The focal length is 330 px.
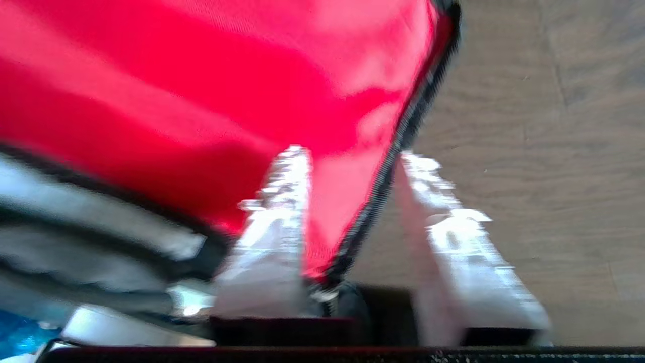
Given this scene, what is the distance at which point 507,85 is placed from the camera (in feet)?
0.71

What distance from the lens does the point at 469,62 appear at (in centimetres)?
21.1

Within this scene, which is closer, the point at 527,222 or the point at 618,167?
the point at 618,167

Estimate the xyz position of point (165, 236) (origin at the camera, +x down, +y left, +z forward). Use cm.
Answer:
(2.3, 7.0, 14.3)

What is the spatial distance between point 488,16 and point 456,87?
0.161 ft

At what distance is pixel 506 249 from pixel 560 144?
0.558 feet

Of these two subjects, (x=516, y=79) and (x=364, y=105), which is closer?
(x=364, y=105)

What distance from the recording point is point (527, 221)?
329mm

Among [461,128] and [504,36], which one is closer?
[504,36]

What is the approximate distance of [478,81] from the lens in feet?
0.72

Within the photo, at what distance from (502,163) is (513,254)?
16.6 cm

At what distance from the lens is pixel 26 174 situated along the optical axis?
0.408ft

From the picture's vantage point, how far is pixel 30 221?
126mm

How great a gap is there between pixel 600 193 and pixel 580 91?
0.12 m

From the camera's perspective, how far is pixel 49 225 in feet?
0.42

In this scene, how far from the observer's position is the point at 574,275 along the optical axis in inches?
15.78

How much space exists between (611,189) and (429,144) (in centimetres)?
16.4

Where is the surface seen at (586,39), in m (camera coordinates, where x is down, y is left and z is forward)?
(-0.085, -0.153, 0.188)

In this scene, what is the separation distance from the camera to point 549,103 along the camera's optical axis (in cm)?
22.3

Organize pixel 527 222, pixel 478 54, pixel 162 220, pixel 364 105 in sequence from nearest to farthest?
pixel 162 220
pixel 364 105
pixel 478 54
pixel 527 222

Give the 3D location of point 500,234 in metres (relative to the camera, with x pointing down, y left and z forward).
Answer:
(0.054, -0.192, 0.354)

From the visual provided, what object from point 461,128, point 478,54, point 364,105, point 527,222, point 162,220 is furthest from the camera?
point 527,222

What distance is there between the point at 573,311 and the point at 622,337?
0.14 meters
